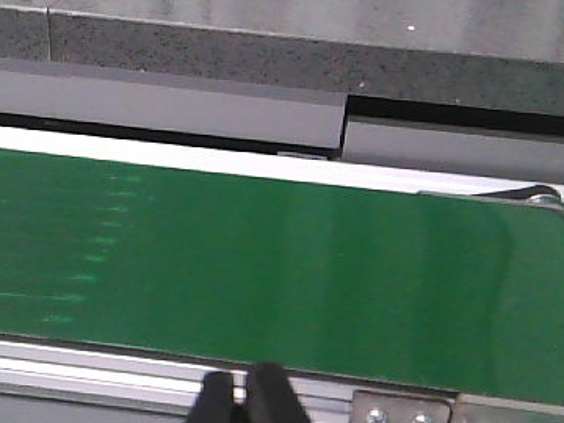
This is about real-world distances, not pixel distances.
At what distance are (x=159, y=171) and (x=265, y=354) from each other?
0.150 m

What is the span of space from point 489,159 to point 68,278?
15.17 inches

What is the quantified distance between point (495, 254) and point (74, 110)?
0.360m

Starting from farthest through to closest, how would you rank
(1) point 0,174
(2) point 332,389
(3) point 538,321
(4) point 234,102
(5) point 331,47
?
(4) point 234,102, (5) point 331,47, (1) point 0,174, (3) point 538,321, (2) point 332,389

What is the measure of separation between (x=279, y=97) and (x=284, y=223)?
23.2 cm

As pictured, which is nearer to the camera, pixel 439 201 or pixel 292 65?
pixel 439 201

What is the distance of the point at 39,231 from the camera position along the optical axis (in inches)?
13.42

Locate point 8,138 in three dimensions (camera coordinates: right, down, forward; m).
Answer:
(-0.206, -0.055, 0.574)

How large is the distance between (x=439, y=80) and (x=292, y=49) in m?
0.107

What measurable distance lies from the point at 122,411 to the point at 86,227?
84 mm

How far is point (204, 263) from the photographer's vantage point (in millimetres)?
331

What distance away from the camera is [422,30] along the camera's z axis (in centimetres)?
58.6

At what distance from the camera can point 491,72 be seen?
0.551 metres

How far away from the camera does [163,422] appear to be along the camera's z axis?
1.139ft

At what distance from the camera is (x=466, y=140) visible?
0.595m

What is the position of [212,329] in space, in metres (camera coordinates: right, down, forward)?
(-0.027, 0.045, 0.292)

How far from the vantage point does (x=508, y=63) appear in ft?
1.794

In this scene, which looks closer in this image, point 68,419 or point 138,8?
point 68,419

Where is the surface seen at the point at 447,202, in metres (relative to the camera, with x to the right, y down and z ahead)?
(0.084, -0.004, 0.400)

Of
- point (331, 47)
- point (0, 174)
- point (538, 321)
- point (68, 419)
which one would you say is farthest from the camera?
point (331, 47)

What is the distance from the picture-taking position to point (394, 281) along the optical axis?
0.334 meters

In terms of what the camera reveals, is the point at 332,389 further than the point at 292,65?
No

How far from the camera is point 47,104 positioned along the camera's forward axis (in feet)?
1.937
